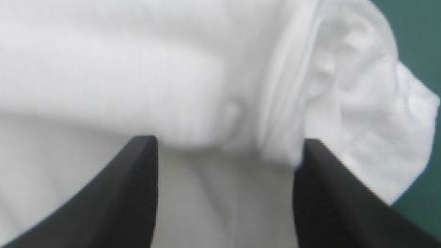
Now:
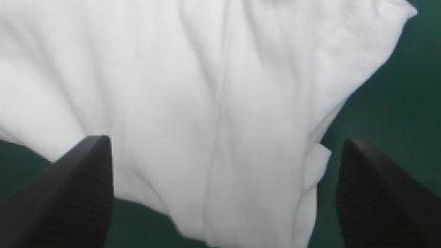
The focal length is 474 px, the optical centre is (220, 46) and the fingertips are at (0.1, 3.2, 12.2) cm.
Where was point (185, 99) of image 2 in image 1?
[189, 230]
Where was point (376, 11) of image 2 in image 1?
[409, 113]
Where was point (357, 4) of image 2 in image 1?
[391, 109]
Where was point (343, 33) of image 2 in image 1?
[375, 138]
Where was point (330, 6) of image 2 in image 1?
[360, 105]
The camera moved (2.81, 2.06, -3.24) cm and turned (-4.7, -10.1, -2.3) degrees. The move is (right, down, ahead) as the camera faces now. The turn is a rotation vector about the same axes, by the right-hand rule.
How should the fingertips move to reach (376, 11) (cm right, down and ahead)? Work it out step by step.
Match in image 1: (409, 113)
Lens distortion: small
Without the rotation = (409, 113) rotated by (4.7, 10.1, 2.3) degrees = (510, 88)
Shift in x = 510 - 376 = 134 px
Pixels from centre = 510 - 220 = 290 px
Depth = (focal length × move right - pixels from centre × move ahead) / shift = (474 × 2.81 - 290 × (-3.24)) / 134 = (1331.94 - (-939.6)) / 134 = 2271.54 / 134 = 17.0 cm
Right of the camera = (x - centre x) × depth / focal length = (376 - 220) × 17.0 / 474 = 5.6 cm
Down from the camera = (y - centre y) × depth / focal length = (11 - 46) × 17.0 / 474 = -1.3 cm
From the fingertips = (right, down, depth) - fingertips = (5.6, -1.3, 17.0) - (0.1, 3.2, 12.2) = (5.5, -4.5, 4.8) cm
Between the fingers? no
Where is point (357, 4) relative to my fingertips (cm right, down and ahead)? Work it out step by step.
Match in image 1: (391, 109)
Lens distortion: small
Without the rotation = (391, 109) rotated by (4.7, 10.1, 2.3) degrees = (489, 82)
Shift in x = 489 - 357 = 132 px
Pixels from centre = 489 - 220 = 269 px
Depth = (focal length × move right - pixels from centre × move ahead) / shift = (474 × 2.81 - 269 × (-3.24)) / 132 = (1331.94 - (-871.56)) / 132 = 2203.5 / 132 = 16.7 cm
Right of the camera = (x - centre x) × depth / focal length = (357 - 220) × 16.7 / 474 = 4.8 cm
Down from the camera = (y - centre y) × depth / focal length = (4 - 46) × 16.7 / 474 = -1.5 cm
From the fingertips = (right, down, depth) - fingertips = (4.8, -1.5, 16.7) - (0.1, 3.2, 12.2) = (4.7, -4.7, 4.5) cm
Between the fingers? no
